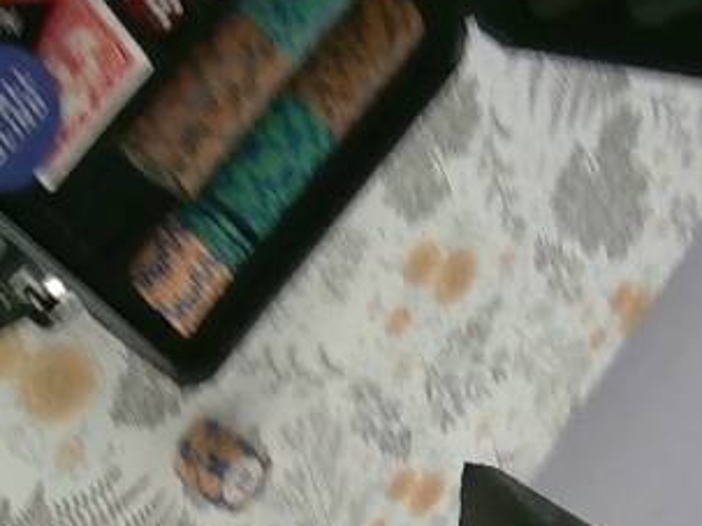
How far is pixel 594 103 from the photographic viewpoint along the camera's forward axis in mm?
651

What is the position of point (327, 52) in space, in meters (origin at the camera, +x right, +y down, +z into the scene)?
(-0.011, -0.091, 0.411)

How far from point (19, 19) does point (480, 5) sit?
0.701 feet

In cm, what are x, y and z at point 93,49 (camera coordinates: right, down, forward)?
(-9.6, -7.9, 34.1)

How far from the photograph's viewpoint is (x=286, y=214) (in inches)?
16.81

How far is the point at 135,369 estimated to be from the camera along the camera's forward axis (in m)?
0.44

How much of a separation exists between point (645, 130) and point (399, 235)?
0.851 feet

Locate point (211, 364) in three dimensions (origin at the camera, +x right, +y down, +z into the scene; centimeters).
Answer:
(-6.3, 4.6, 40.6)

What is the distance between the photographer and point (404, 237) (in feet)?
1.82

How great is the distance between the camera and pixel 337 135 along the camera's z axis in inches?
16.42

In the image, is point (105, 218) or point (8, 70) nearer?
point (8, 70)

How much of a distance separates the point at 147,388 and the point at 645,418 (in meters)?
0.54

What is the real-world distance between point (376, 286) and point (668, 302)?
0.42 meters

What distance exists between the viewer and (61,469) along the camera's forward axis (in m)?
0.43

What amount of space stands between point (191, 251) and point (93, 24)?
99 mm

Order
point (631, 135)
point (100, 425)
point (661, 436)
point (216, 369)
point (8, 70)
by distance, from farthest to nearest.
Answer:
1. point (661, 436)
2. point (631, 135)
3. point (100, 425)
4. point (216, 369)
5. point (8, 70)

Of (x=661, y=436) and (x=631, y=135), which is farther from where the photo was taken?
(x=661, y=436)

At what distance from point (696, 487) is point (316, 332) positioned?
435 millimetres

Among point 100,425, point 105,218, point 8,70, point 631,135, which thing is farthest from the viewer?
point 631,135

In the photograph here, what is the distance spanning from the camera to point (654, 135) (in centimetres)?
72.9

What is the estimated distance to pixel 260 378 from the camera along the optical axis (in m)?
0.51

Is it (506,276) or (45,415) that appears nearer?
(45,415)

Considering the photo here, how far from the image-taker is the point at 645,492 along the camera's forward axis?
0.81 metres
